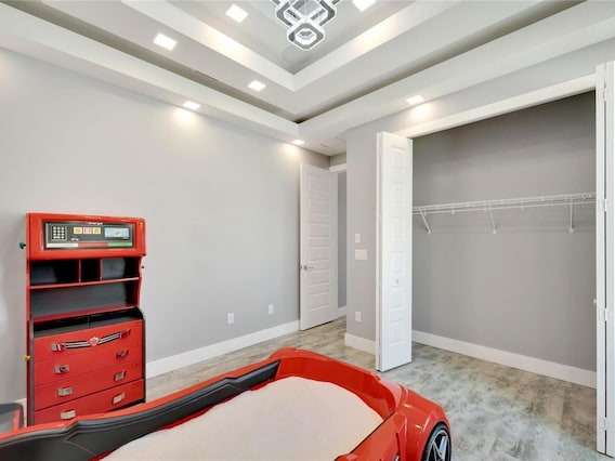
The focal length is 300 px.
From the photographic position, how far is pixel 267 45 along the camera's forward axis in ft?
8.89

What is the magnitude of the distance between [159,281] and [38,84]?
1.90 m

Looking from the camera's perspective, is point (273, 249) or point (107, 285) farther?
point (273, 249)

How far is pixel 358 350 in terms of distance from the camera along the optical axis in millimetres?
3638

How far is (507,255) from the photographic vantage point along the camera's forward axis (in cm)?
315

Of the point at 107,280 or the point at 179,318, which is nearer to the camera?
the point at 107,280

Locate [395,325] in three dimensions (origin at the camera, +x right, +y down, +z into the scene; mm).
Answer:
(924, 991, 3105)

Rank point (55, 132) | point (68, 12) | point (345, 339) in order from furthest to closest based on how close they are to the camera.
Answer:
point (345, 339), point (55, 132), point (68, 12)

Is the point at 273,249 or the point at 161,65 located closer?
the point at 161,65

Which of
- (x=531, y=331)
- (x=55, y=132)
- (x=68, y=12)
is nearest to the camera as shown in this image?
(x=68, y=12)

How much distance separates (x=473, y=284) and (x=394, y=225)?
1.20m

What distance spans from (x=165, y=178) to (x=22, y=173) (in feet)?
3.49

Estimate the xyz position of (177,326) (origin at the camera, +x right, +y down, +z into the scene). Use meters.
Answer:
(-1.37, 1.01, 3.16)

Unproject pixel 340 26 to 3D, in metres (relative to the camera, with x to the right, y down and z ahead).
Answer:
(0.27, -1.67, 2.45)

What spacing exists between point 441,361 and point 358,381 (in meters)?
2.07

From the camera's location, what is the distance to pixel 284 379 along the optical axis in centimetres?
169

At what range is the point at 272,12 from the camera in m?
2.32

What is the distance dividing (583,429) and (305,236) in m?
3.30

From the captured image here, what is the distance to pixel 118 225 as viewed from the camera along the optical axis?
2.28m

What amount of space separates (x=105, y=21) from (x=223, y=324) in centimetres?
299

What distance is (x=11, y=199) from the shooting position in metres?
2.30

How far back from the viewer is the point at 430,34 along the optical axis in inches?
87.2

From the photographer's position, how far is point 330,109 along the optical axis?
3743 mm
